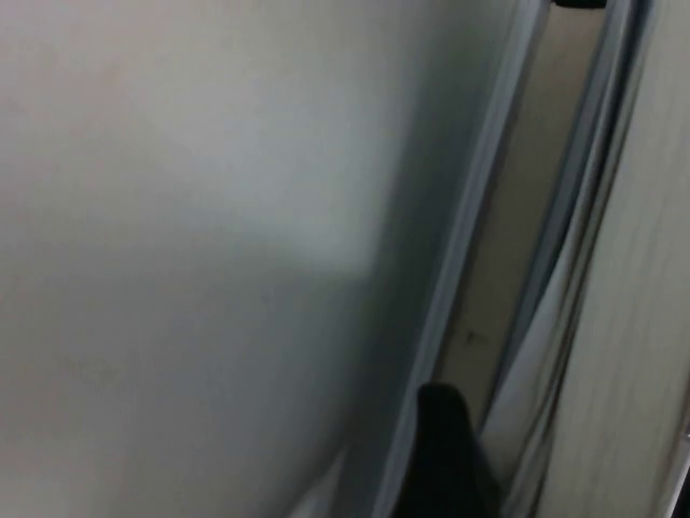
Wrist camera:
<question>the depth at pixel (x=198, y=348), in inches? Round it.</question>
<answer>4 inches</answer>
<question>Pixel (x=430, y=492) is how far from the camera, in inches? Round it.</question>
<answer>3 inches</answer>
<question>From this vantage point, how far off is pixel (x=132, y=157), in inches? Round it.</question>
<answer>3 inches</answer>
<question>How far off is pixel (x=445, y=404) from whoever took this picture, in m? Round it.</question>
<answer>0.10 metres</answer>
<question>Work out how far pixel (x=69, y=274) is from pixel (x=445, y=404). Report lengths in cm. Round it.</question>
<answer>6 centimetres</answer>
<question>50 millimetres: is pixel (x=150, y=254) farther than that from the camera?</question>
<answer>yes</answer>
